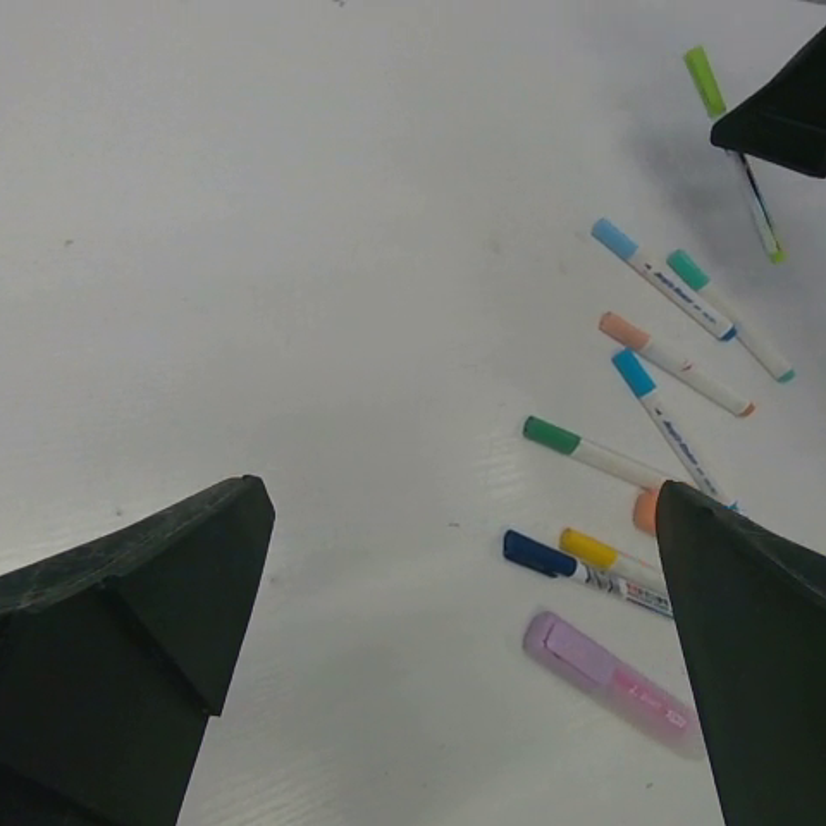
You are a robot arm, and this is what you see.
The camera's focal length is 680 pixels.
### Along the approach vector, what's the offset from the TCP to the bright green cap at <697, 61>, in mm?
About 334 mm, forward only.

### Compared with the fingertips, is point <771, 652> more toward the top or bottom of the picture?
Point <771, 652> is closer to the bottom edge than the fingertips.

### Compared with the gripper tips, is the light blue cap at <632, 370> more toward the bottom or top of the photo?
The light blue cap at <632, 370> is closer to the top edge than the gripper tips.

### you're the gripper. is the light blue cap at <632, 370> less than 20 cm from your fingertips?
No

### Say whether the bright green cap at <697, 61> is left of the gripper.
No

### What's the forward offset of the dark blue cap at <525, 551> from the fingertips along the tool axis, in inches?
3.3 in in the pointing direction.

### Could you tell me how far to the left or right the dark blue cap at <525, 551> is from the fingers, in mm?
I'd say 26 mm to the right.

